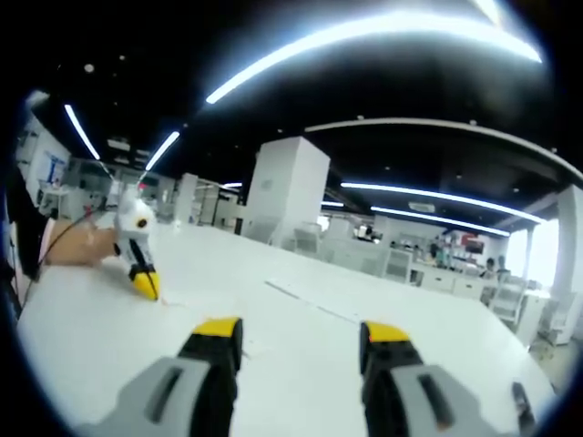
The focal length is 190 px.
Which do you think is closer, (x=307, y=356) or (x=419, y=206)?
(x=307, y=356)

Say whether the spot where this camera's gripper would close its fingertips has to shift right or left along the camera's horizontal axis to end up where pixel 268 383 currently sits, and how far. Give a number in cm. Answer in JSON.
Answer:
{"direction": "left", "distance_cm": 4.2}

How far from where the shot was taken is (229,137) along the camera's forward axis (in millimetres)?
3582

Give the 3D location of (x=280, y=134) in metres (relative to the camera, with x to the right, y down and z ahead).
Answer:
(-0.342, -1.912, 3.315)

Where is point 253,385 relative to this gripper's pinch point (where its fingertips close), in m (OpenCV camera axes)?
(-0.056, 0.098, 0.017)

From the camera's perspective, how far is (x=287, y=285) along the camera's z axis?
528 millimetres

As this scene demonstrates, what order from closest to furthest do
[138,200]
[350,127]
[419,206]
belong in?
[138,200] → [350,127] → [419,206]

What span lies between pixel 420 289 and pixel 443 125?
2.276 meters

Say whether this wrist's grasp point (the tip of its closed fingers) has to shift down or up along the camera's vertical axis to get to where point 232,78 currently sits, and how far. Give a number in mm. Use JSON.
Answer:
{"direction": "up", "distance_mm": 1900}

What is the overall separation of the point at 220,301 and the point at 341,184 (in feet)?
16.597

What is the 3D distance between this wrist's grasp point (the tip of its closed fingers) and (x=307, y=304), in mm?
311

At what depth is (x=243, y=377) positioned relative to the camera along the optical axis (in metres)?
0.153

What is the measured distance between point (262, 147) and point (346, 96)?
217.4 cm

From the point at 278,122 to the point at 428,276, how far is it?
327.1 centimetres

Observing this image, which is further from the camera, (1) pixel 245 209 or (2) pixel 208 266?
(1) pixel 245 209

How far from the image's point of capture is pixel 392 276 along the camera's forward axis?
6.628 ft

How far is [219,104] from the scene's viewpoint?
2453 millimetres

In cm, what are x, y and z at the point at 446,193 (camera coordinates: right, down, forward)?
(376.7, -101.9, 369.0)

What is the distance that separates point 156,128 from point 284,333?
506.3 cm

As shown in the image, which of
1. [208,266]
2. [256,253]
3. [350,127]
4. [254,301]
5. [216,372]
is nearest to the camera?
[216,372]

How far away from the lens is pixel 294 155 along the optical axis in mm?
3160

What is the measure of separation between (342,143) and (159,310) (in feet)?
12.177

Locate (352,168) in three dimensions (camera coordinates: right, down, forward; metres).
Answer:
(1.296, -1.552, 4.272)

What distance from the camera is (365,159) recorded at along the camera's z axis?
3.640 metres

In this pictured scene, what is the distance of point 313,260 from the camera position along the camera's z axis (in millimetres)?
1102

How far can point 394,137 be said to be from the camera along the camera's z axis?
255.3cm

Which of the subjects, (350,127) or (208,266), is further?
(350,127)
